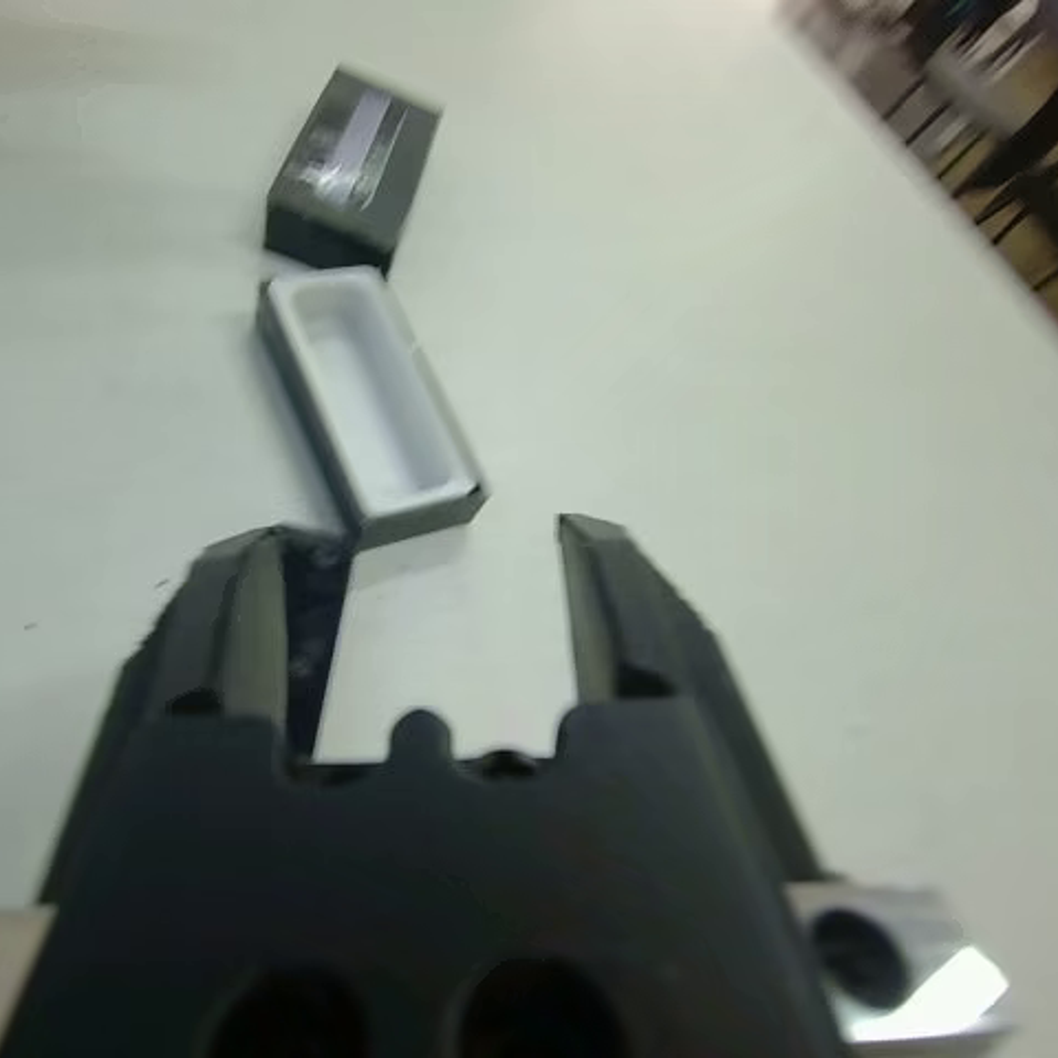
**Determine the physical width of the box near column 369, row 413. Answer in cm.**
5.1 cm

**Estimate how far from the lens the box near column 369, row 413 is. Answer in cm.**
24.6 cm

